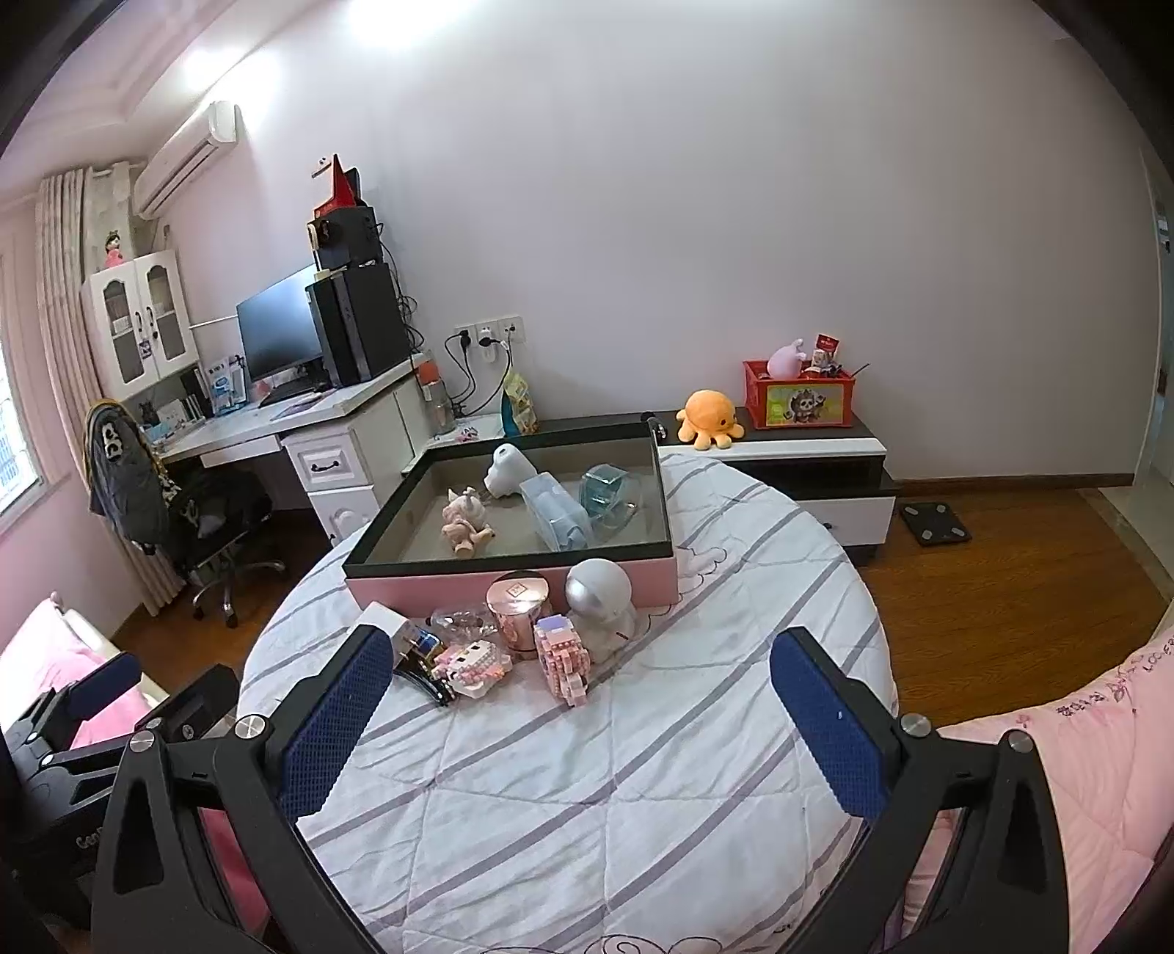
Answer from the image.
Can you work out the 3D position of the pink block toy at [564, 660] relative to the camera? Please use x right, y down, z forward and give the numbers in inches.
(-0.3, 3.7, 10.1)

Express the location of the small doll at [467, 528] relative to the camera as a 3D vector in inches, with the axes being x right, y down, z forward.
(-4.1, 0.9, 16.4)

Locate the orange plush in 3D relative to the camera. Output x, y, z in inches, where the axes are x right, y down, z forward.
(13.9, -9.1, 47.2)

